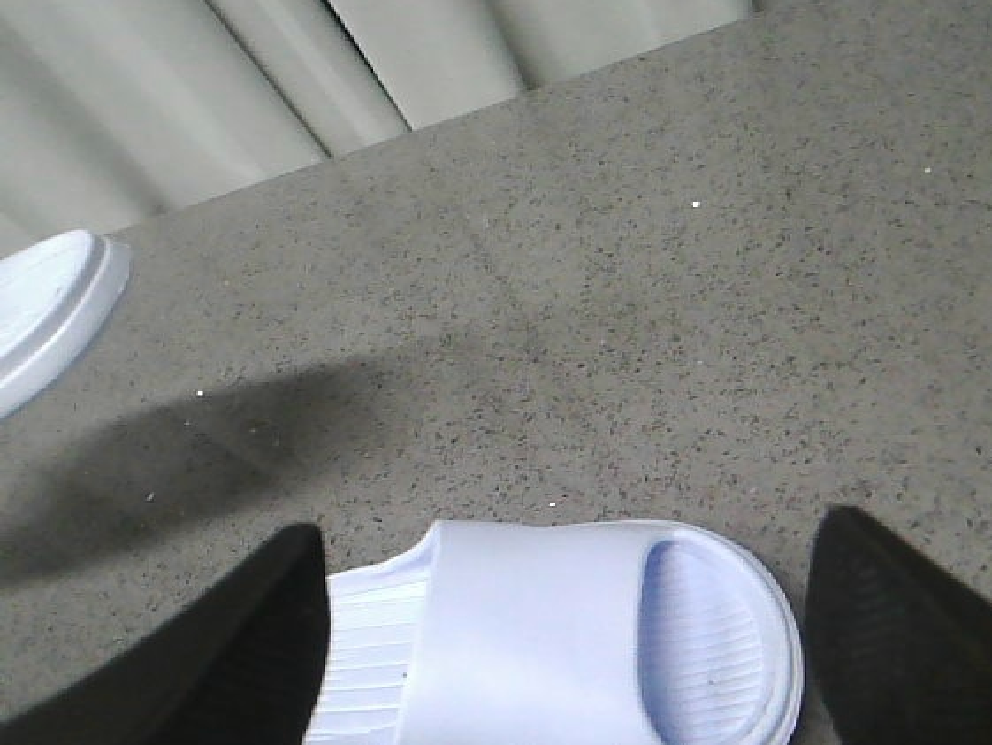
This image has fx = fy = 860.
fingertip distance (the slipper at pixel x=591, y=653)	17 centimeters
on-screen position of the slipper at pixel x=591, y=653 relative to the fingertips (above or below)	below
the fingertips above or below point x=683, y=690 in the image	above
